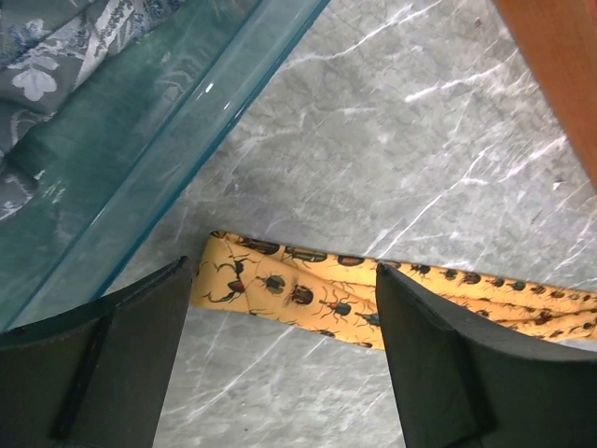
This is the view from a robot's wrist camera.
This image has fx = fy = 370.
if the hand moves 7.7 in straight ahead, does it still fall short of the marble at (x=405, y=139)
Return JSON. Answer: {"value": false}
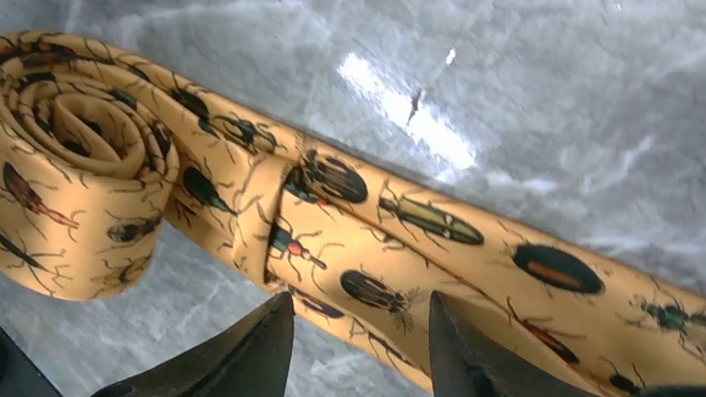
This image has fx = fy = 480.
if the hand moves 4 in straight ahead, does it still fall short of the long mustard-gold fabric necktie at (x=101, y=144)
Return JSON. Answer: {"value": false}
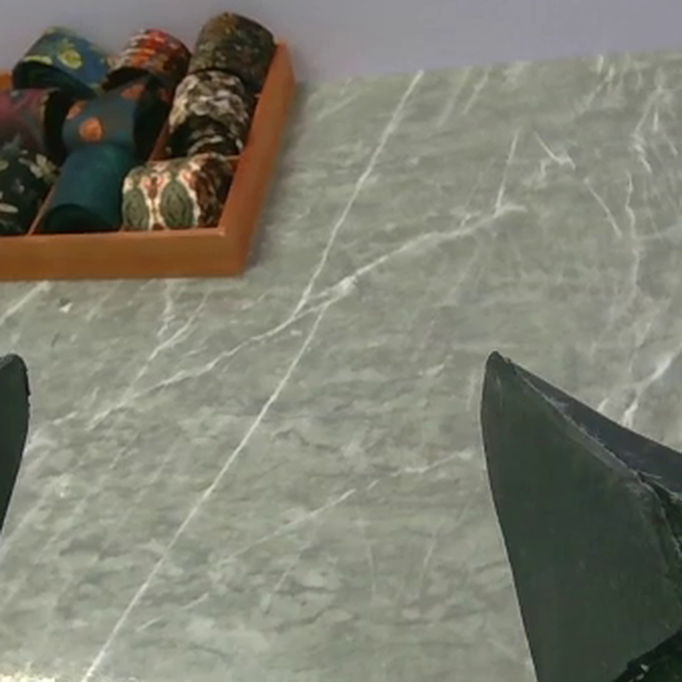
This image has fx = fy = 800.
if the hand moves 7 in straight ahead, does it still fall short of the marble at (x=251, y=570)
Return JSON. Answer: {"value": false}
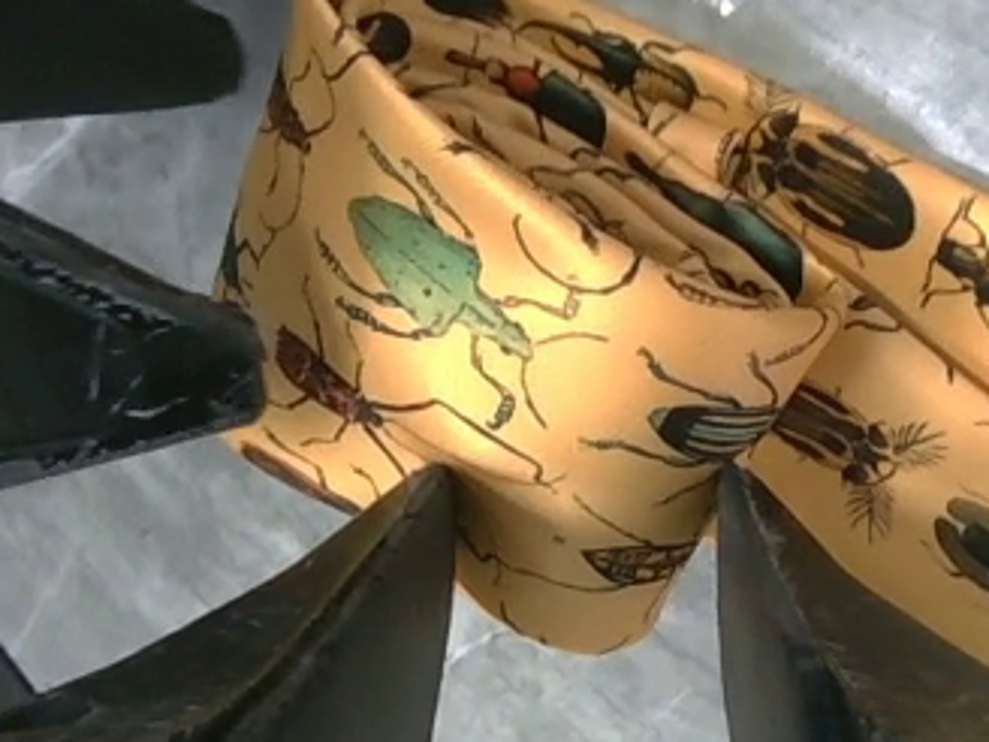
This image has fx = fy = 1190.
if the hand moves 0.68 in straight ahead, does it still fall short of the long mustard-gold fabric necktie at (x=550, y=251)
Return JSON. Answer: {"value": false}
